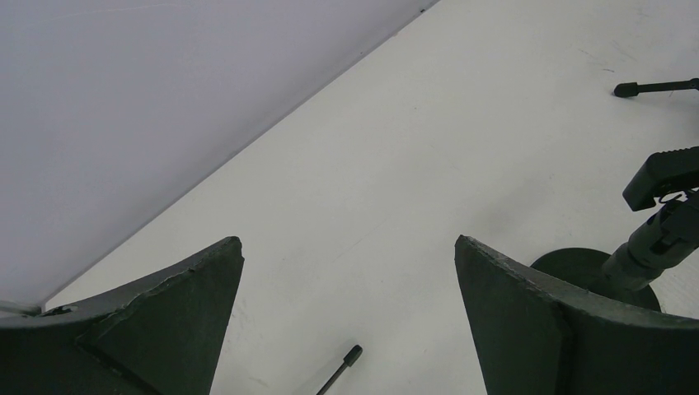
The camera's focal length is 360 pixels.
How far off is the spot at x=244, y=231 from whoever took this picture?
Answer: Around 49.4 cm.
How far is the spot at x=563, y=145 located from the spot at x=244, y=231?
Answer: Around 41.3 cm.
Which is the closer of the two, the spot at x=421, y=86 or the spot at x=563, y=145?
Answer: The spot at x=563, y=145.
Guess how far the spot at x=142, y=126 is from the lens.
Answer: Around 48.6 cm.
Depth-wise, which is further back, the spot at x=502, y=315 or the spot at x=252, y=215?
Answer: The spot at x=252, y=215.
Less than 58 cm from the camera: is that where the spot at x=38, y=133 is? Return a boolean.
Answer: True
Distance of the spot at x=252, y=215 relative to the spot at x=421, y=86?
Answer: Around 30.2 cm.
